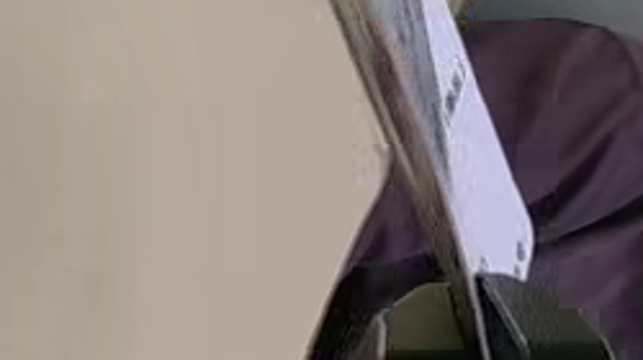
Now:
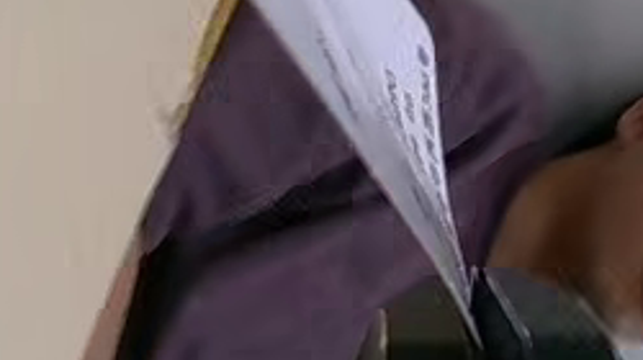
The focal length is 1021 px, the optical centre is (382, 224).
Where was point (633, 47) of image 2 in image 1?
out of view
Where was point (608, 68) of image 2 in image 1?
out of view
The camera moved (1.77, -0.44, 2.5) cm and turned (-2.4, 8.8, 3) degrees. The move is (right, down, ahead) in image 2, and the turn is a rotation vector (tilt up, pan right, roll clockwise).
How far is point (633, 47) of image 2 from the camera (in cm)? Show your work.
In image 1: out of view, so can't triangulate
Depth by eye ≈ 81.3 cm
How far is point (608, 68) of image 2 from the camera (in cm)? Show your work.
In image 1: out of view, so can't triangulate
Depth by eye ≈ 82.2 cm
